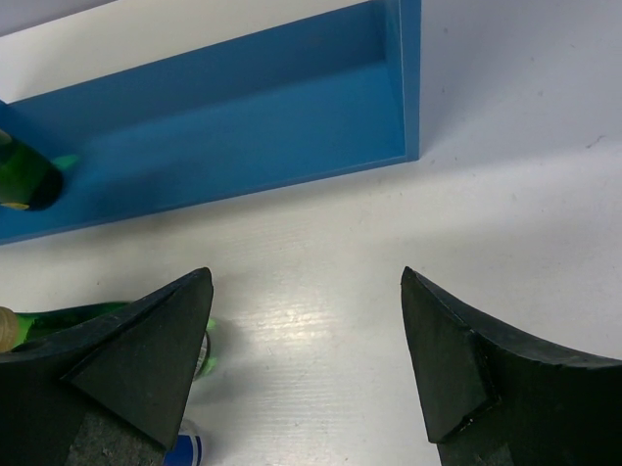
In three-dimensional space, how far apart are point (236, 190) and point (414, 444)? In cm, please. Number only.
27.0
In three-dimensional space, how far apart are point (130, 87) and point (292, 289)? In cm, please. Number only.
32.8
In three-dimensional space, how far apart are point (241, 364) and point (258, 142)? In cm, please. Number only.
21.6
what is the distance from camera to point (130, 87) minus the distance to point (292, 289)
In cm, please. Number only.
12.4
depth of point (460, 18)
In cm, please. Number only.
39.4
As seen in the photo, which lies farther from the camera: point (414, 444) or point (236, 190)?
point (236, 190)
What's the camera-distance offset of point (258, 142) beyond point (241, 364)? In cm, please. Number only.
6.2
